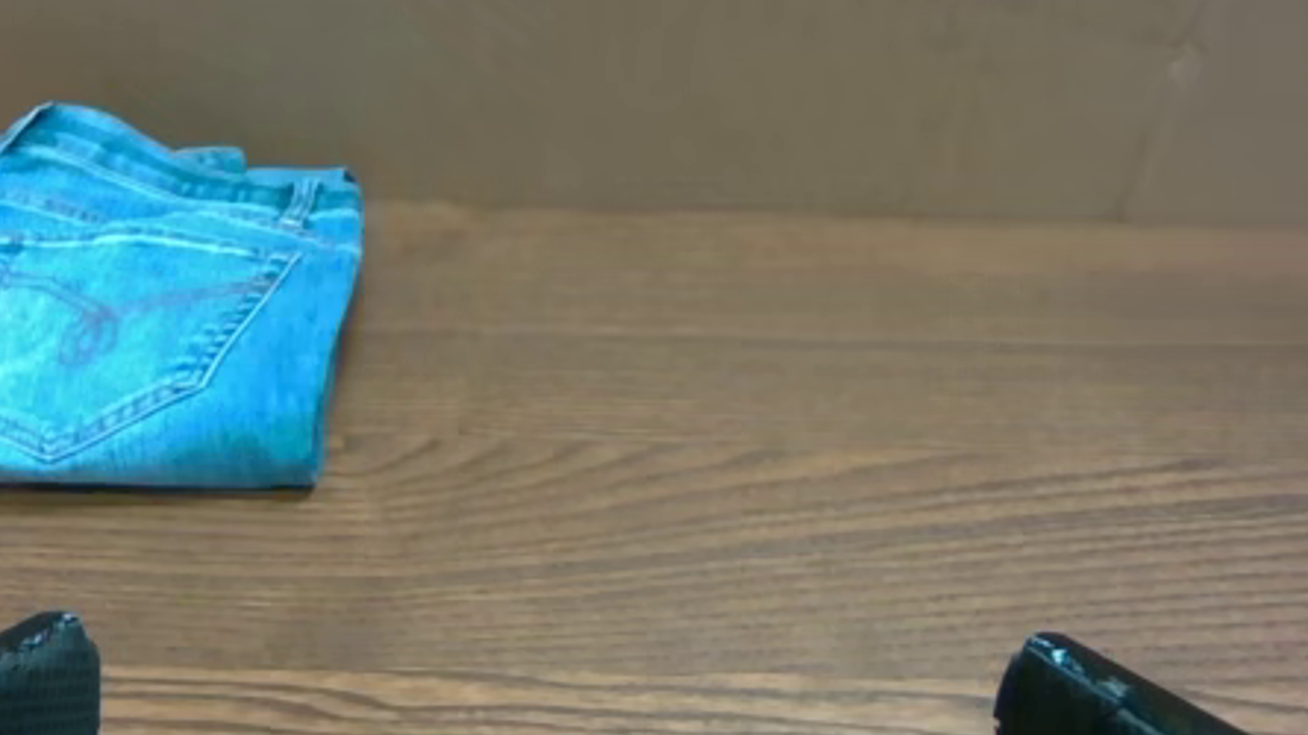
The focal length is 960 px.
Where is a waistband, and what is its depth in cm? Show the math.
Location: (72, 133)
Edges: (16, 125), (359, 206)
Apparent span = sqrt((359 - 16)^2 + (206 - 125)^2) = 352 px
Physical span ≈ 19.5 cm
Depth = focal length * physical span / apparent span = 960 * 19.5 / 352 = 53.2 cm
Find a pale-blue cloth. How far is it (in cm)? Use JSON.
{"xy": [77, 330], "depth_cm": 39.6}
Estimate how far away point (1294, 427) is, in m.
0.426
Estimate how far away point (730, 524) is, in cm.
36.3
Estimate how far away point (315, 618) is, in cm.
31.8
